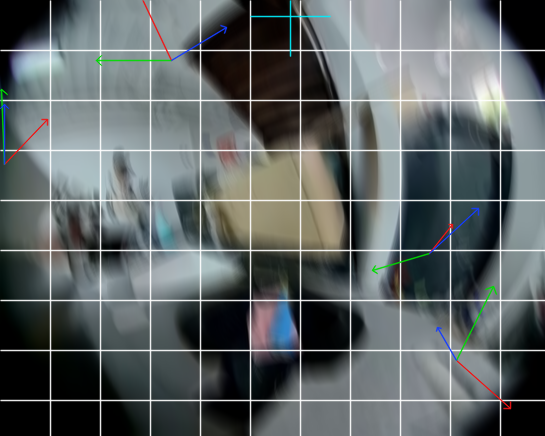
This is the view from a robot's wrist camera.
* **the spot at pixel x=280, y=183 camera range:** 12 inches
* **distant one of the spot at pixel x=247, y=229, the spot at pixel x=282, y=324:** The spot at pixel x=247, y=229
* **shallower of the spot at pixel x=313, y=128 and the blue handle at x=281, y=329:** The blue handle at x=281, y=329
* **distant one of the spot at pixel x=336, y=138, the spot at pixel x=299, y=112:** The spot at pixel x=336, y=138
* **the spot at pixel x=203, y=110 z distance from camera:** 73 inches
